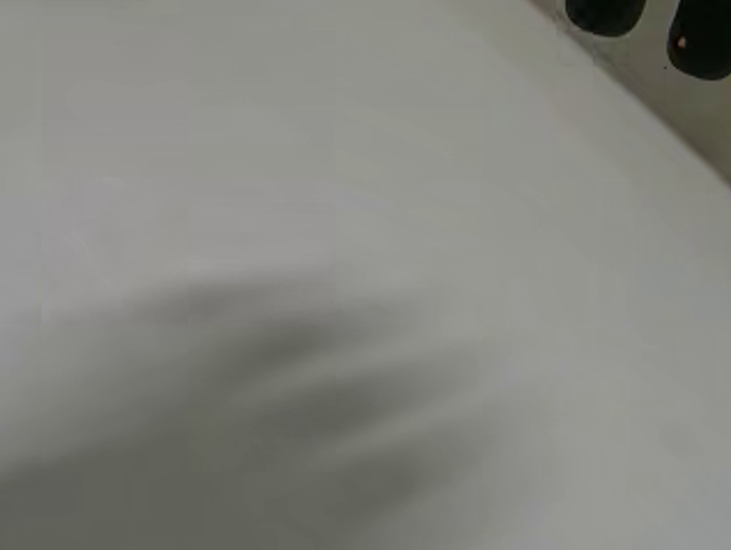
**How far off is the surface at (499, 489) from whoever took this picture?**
Approximately 26.3 centimetres.

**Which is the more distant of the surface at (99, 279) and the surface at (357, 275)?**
The surface at (357, 275) lies farther out.

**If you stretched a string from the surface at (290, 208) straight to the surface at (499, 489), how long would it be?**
It comes to 11.6 centimetres.

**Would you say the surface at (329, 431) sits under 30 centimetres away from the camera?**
yes

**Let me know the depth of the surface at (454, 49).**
The surface at (454, 49) sits about 52.8 centimetres away.

